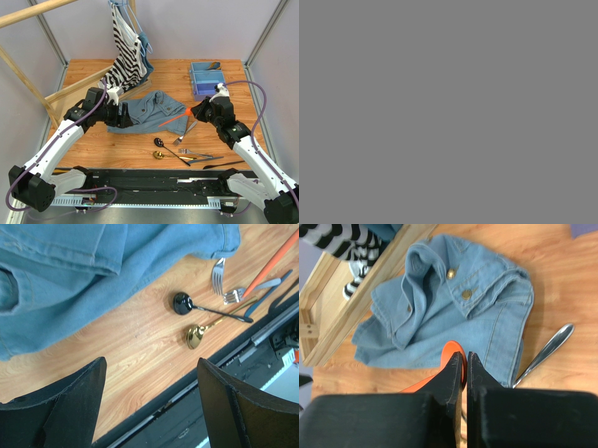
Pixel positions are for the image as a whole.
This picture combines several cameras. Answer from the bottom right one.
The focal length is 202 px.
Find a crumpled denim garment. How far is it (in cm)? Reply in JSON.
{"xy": [454, 312], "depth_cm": 36.2}
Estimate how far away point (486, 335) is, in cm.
29.5
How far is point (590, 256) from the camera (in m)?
0.268
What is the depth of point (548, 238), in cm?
29.9
